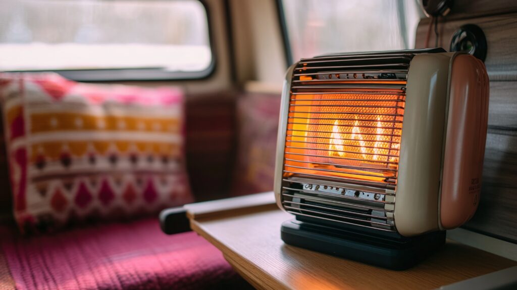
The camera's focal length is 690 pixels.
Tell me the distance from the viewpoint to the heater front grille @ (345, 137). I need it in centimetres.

Roughly 115.7 cm from the viewpoint.

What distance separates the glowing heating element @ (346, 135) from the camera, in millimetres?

It's about 1158 mm away.

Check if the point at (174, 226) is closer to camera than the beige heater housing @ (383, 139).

no

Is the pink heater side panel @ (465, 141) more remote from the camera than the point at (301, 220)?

no

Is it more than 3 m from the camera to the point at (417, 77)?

no

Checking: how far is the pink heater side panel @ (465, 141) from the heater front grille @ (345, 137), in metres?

I'd say 0.195 m.

